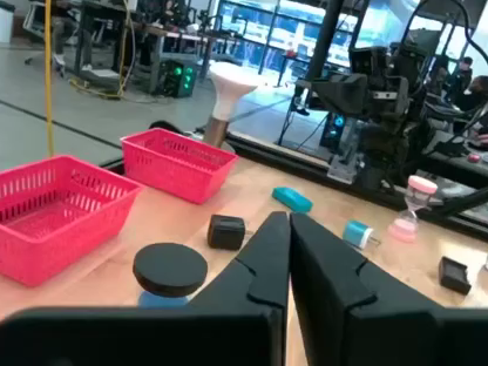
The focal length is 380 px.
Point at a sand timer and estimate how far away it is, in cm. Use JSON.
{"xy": [421, 188], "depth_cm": 57.8}
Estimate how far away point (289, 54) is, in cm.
411.4
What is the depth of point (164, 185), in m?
0.54
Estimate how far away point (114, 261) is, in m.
0.38
